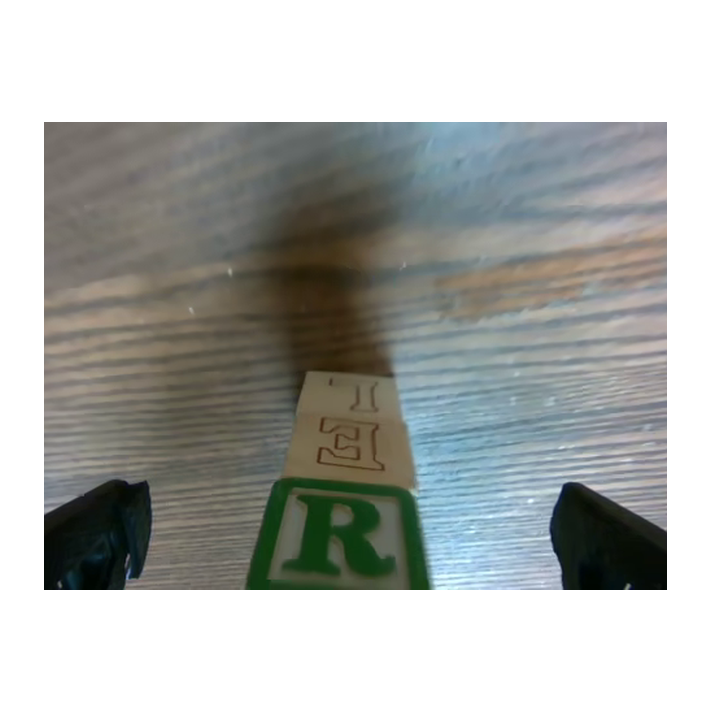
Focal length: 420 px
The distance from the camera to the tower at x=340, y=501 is 8.4 cm.
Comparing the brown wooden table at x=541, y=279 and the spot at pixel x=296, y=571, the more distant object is the brown wooden table at x=541, y=279.
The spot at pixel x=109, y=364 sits 14.6 cm from the camera.
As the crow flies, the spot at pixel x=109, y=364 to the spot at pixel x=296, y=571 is 11.6 cm.
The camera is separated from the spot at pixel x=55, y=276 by 13.5 cm.
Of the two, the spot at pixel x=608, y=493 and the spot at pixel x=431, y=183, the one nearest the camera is the spot at pixel x=431, y=183.
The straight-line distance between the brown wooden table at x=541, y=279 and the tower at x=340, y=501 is 9.4 cm.
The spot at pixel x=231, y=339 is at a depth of 14.2 cm.
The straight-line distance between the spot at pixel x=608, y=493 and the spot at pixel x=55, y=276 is 21.2 cm.
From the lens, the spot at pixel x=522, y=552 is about 17.3 cm away.
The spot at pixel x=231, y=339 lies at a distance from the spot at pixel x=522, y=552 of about 14.3 cm.
